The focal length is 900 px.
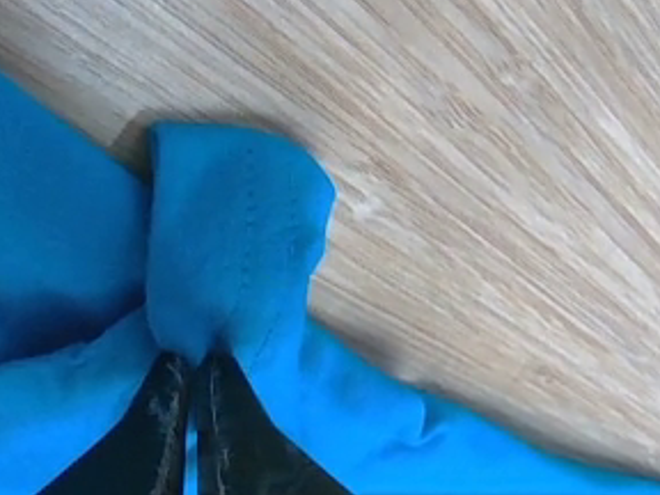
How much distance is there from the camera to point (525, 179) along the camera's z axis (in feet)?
0.591

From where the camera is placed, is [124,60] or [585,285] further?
[585,285]

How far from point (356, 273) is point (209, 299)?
39mm

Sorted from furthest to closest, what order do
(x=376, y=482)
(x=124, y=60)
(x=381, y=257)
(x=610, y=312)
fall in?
(x=610, y=312), (x=376, y=482), (x=381, y=257), (x=124, y=60)

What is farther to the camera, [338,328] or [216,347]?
[338,328]

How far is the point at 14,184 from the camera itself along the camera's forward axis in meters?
0.118

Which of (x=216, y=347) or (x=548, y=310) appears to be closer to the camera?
(x=216, y=347)

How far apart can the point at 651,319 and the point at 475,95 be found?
0.113m

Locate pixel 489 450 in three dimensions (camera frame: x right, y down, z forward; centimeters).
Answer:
(3.9, 5.0, 22.8)

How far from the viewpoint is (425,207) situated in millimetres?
170

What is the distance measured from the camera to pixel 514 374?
0.226 metres

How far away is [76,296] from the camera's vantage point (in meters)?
0.136

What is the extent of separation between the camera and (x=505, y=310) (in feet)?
0.676

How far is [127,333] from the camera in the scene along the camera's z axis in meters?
0.144

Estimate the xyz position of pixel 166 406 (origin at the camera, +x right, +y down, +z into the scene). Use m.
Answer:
(-0.021, 0.021, 0.115)

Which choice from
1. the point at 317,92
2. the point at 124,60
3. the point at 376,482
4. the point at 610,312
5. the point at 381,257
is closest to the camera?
the point at 124,60

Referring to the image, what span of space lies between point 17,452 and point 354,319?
0.070m

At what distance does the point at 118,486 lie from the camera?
0.088 metres

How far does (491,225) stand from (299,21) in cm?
7.1

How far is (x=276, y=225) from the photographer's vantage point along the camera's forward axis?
0.470 feet

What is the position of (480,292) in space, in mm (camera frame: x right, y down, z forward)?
(31, 10, 196)

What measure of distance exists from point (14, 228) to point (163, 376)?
30mm

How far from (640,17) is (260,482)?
0.118 meters
